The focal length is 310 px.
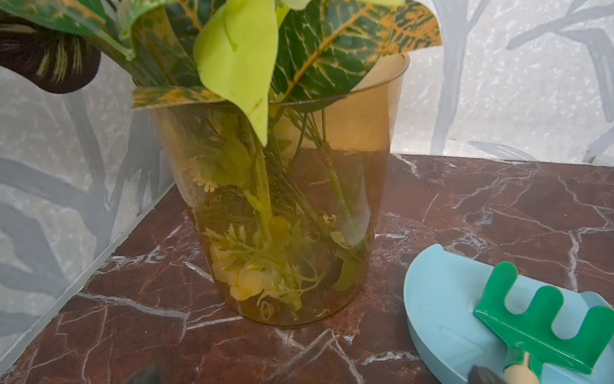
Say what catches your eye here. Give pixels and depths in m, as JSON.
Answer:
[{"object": "green rake", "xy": [543, 331], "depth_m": 0.206}, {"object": "pale blue scoop", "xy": [441, 316], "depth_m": 0.234}]

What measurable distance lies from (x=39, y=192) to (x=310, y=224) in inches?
11.33

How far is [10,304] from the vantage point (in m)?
0.279

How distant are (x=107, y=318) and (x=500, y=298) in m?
0.303

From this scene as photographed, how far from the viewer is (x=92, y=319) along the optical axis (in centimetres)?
24.7

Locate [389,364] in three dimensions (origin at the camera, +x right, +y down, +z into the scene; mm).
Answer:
(57, 111, 209)

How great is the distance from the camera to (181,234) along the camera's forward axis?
0.325m

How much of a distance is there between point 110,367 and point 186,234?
0.436 feet

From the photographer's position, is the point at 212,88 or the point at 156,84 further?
the point at 156,84

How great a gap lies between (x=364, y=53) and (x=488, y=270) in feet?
0.726

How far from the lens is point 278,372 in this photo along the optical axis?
208 millimetres

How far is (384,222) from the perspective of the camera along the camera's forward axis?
1.074 ft

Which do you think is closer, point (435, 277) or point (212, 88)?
point (212, 88)

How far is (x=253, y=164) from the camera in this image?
0.523 feet

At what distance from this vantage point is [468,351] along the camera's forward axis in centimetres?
21.1

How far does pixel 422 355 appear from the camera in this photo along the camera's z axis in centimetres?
20.2

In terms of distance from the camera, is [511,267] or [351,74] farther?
[511,267]

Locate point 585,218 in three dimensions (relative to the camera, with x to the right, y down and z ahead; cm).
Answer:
(29.2, 2.6, 32.1)
